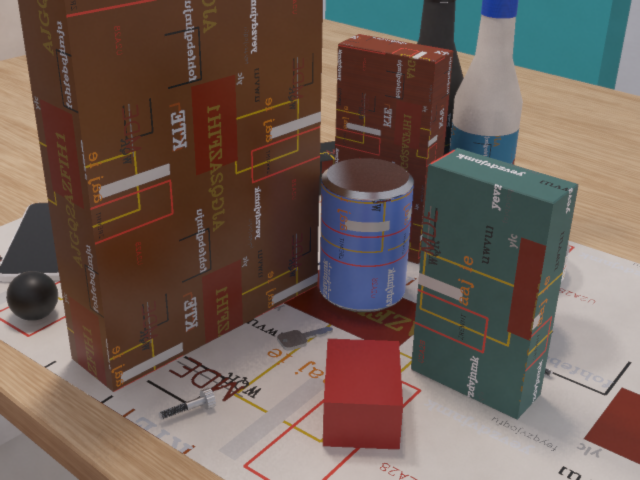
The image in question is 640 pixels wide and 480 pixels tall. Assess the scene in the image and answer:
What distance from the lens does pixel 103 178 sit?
0.541 m

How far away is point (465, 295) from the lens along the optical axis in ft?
1.915

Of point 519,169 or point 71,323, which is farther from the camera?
point 71,323

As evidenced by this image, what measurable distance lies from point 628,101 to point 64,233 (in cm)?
86.8

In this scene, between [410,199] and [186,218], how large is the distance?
184 mm

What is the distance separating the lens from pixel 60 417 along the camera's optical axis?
0.591m

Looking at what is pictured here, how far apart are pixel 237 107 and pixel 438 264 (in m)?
0.178

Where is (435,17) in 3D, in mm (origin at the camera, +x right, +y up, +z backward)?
(103, 199, -767)

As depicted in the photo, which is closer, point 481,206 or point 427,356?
point 481,206

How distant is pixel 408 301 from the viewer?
727 mm

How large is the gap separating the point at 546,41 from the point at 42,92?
154.6 centimetres

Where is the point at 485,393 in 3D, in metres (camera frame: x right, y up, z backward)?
(0.117, -0.108, -0.605)

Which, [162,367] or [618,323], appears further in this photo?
[618,323]

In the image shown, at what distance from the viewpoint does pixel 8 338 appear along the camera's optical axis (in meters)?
0.670

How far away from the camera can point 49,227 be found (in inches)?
32.02

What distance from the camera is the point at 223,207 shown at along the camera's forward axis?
62.8cm

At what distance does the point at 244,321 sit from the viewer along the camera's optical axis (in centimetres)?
69.1
